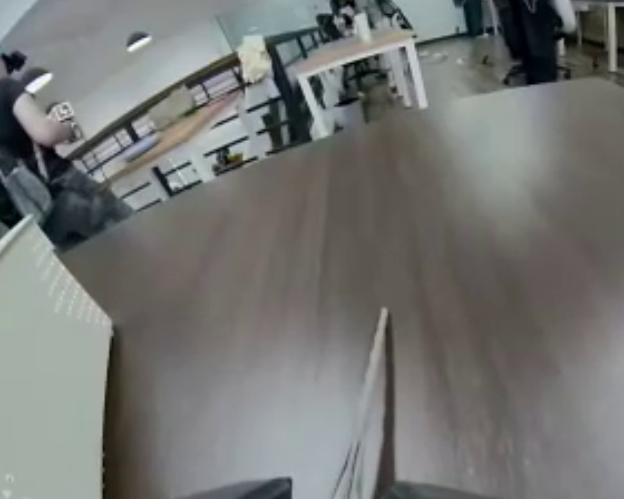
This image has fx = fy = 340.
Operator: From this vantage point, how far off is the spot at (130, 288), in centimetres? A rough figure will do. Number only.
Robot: 41
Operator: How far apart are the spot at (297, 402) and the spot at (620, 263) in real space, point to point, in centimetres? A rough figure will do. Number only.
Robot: 23
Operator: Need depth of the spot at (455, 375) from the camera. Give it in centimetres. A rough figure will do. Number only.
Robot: 16
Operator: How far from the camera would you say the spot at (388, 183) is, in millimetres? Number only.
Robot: 357
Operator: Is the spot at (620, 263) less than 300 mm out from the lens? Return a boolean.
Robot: true
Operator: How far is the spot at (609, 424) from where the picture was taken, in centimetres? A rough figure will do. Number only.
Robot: 11
